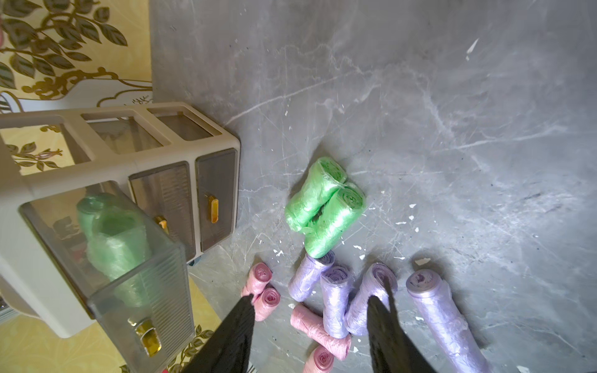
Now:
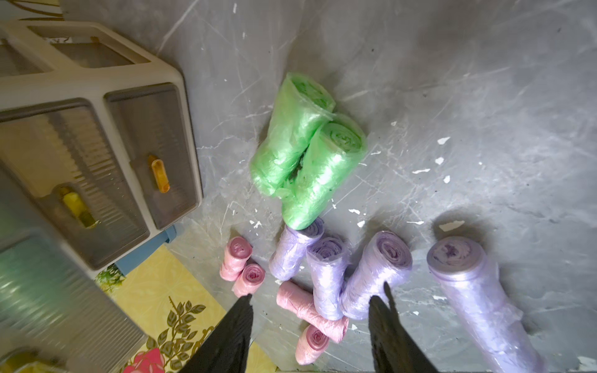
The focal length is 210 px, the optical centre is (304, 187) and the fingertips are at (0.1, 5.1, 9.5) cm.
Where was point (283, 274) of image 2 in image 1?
[300, 295]
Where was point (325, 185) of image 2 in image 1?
[338, 228]
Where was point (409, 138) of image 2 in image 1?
[393, 202]
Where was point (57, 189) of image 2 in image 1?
[156, 217]
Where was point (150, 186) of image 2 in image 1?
[204, 217]
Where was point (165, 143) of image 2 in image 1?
[221, 187]
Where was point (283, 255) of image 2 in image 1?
[301, 278]
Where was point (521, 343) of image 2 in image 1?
[470, 348]
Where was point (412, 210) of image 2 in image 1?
[397, 249]
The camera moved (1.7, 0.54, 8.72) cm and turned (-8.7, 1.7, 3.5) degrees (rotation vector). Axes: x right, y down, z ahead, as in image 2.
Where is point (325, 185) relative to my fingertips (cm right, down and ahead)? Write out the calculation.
Same point in image 1: (338, 228)
Lens distortion: small
Corrected for the turn = (338, 228) rotated by (8.7, -1.7, -3.5) degrees = (333, 194)
Shift in y = 194 - 185 = 9 px, too small to triangulate
Estimated depth ~ 15.7 cm
Right of the camera = (x - centre x) * depth / focal length = (325 - 304) * 15.7 / 210 = 1.6 cm
Down from the camera = (y - centre y) * depth / focal length = (185 - 187) * 15.7 / 210 = -0.1 cm
Offset = (right, down, depth) - fingertips = (1.6, -0.1, 15.7) - (0.1, 5.1, 9.5) = (1.5, -5.2, 6.2) cm
Is that point where the fingertips would close? no
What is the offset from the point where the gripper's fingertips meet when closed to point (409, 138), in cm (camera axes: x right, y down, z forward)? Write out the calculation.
Same point in image 1: (393, 202)
Lens distortion: small, but non-square pixels can throw off triangulation
Estimated depth ~ 14.3 cm
Right of the camera ~ 7.2 cm
Down from the camera ~ -3.1 cm
Offset = (right, down, depth) - fingertips = (7.2, -3.1, 14.3) - (0.1, 5.1, 9.5) = (7.1, -8.2, 4.8) cm
Is that point where the fingertips would close? no
